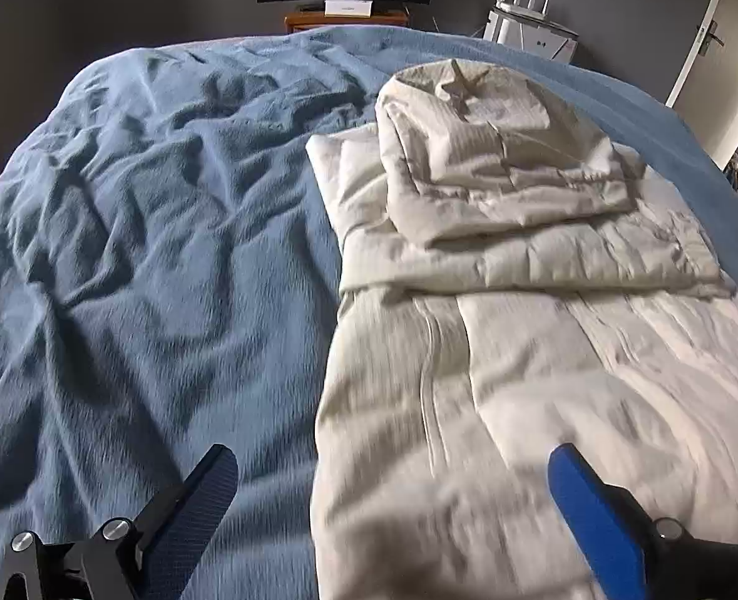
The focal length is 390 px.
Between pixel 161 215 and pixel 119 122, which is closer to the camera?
pixel 161 215

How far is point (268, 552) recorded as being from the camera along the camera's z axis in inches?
7.09

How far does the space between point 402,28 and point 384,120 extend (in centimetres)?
51.5

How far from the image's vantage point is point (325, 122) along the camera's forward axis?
485 mm

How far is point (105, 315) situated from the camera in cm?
27.8

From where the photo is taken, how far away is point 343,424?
19.3 cm

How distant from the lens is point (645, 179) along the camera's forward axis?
457 millimetres

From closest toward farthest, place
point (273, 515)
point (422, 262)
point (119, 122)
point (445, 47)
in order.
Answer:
point (273, 515), point (422, 262), point (119, 122), point (445, 47)

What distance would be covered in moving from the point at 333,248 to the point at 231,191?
0.477ft

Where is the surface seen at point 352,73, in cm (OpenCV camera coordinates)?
(-3.5, -39.4, 58.6)

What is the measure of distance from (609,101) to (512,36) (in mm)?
962

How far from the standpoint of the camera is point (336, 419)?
20.0 centimetres

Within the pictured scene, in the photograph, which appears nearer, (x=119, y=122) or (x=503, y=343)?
(x=503, y=343)

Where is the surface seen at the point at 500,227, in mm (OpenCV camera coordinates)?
(107, -62, 302)

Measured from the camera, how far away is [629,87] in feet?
2.306

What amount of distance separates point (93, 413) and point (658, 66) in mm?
2380

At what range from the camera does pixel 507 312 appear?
0.920 ft

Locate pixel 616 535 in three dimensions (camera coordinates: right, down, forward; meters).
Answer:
(0.053, 0.050, 0.059)

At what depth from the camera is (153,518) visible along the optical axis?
6.7 cm

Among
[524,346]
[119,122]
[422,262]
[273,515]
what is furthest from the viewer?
[119,122]

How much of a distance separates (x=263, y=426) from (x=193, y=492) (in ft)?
0.528

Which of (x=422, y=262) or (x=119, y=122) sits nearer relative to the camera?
(x=422, y=262)

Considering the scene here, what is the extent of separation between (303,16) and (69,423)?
1497 millimetres
